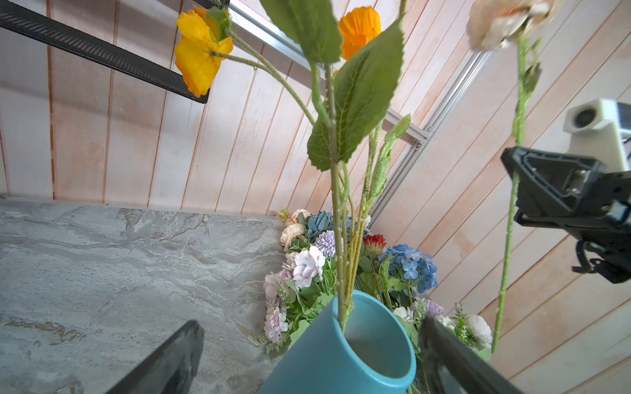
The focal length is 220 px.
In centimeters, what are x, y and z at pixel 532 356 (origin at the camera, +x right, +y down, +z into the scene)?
(57.8, 37.0, 57.0)

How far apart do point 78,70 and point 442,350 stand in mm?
523

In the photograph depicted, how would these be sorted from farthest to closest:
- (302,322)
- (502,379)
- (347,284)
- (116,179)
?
(116,179) > (302,322) > (347,284) > (502,379)

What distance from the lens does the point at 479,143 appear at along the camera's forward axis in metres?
0.692

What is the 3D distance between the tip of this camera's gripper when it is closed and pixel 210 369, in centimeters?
27.5

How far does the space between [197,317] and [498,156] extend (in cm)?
85.0

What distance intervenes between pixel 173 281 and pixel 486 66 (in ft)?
3.238

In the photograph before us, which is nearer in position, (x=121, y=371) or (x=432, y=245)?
(x=121, y=371)

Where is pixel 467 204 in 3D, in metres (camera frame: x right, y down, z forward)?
(0.506, 0.004, 0.707)

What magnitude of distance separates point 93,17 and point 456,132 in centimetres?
90.7

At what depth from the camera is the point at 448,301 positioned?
2.396 feet

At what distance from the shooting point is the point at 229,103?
1.505 ft

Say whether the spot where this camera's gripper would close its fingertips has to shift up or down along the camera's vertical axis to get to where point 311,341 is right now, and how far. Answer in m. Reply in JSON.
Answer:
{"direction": "down", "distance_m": 0.049}

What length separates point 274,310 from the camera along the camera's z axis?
1.181ft

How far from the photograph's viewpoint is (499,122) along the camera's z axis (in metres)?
0.659

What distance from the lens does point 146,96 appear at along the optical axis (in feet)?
1.271

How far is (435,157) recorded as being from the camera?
78.6 cm

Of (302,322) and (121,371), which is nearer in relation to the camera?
(121,371)

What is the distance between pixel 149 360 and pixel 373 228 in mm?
944

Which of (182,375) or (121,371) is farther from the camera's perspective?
(121,371)

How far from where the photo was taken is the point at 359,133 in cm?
10.7

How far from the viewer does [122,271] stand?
332mm

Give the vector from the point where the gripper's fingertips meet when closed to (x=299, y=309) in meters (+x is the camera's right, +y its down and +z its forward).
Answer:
(-0.014, 0.107, 0.259)

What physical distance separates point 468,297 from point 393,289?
277 mm

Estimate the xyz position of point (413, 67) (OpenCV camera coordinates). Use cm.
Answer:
(30.1, -36.4, 63.5)

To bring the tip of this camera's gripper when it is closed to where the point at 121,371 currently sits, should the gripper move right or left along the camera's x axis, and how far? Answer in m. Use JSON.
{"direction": "left", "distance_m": 0.210}

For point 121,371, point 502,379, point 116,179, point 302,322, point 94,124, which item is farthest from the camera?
point 116,179
